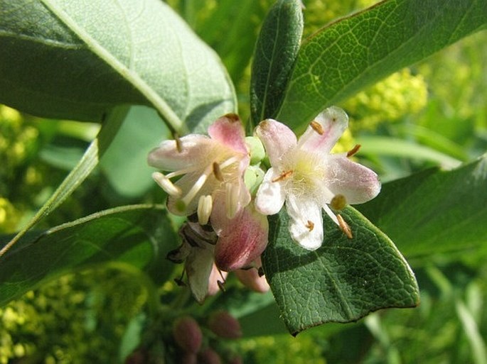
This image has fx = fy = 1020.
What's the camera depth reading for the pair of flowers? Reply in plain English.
8.4 centimetres or so.

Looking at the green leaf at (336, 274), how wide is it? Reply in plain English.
roughly 1.2 centimetres

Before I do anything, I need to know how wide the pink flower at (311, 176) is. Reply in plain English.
Somewhere near 1.0 centimetres.

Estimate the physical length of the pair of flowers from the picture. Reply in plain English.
I'd put the pair of flowers at 1.8 centimetres.

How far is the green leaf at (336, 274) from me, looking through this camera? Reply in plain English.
The depth is 8.5 centimetres.

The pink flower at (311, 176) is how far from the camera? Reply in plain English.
Roughly 8.7 centimetres.

